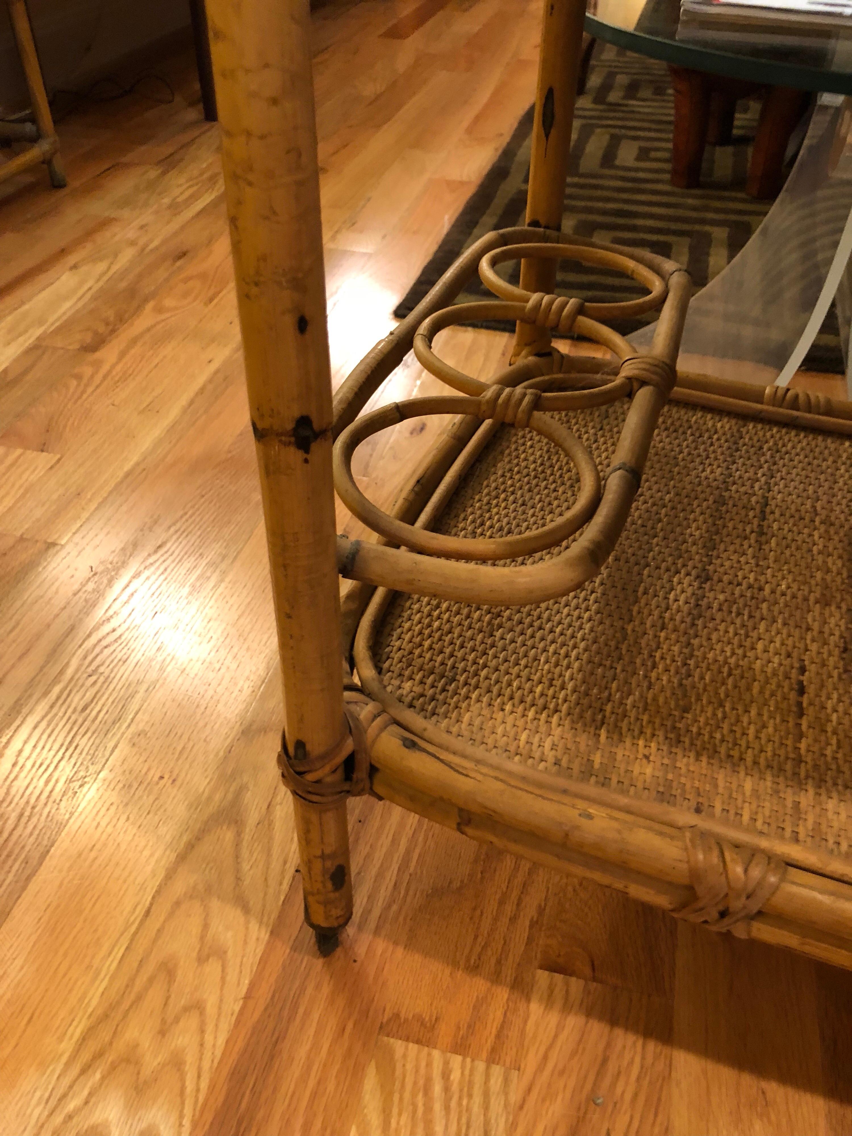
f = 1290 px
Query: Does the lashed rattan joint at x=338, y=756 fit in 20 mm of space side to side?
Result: No.
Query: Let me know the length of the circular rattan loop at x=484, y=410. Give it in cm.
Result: around 11.5 cm
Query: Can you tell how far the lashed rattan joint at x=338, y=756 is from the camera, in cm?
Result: Maybe 54.2 cm.
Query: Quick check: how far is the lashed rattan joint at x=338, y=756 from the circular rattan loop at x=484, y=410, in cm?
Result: Approximately 16.6 cm.
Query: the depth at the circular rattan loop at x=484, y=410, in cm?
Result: That's 57.9 cm.
